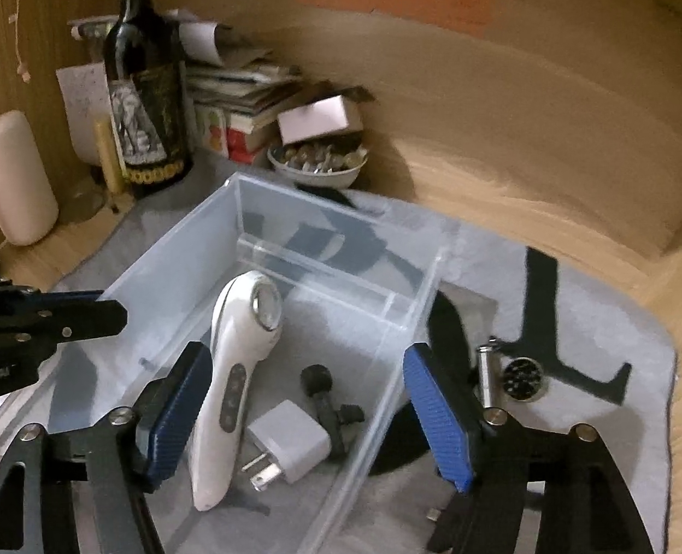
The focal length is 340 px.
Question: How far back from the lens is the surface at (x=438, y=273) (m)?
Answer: 0.198 m.

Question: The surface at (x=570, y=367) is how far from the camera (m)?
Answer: About 0.239 m.

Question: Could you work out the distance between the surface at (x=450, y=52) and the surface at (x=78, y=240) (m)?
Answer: They're about 0.445 m apart.

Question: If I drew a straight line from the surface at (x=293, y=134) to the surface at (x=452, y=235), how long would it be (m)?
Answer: Around 0.193 m, point to point.

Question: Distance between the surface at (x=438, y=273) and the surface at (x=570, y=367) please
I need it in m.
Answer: Estimated: 0.171 m.

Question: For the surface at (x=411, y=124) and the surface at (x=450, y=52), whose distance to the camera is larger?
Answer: The surface at (x=411, y=124) is further.

